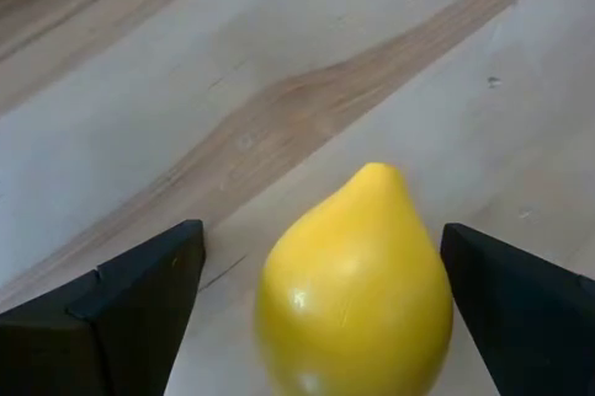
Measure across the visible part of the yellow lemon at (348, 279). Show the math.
Actual span ≈ 4.1 cm
Edge pixels: (260, 279), (446, 279)
Apparent span = 446 - 260 = 186 px
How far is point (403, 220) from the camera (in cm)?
8.8
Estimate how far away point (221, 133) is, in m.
0.112
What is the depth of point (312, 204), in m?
0.114
